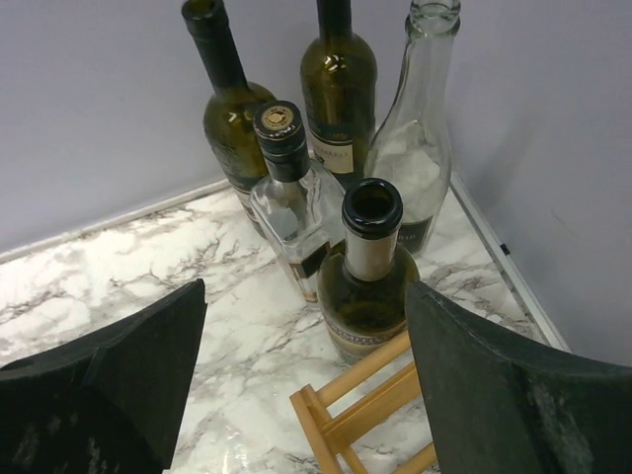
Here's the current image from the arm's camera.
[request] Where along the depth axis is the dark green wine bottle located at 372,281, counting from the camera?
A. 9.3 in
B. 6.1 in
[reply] A
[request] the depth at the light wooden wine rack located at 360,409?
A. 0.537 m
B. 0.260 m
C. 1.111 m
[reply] B
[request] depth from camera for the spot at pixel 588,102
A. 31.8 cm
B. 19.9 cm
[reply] A
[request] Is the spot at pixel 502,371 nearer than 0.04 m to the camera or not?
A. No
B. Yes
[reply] A
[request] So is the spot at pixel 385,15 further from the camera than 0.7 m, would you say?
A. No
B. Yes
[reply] A
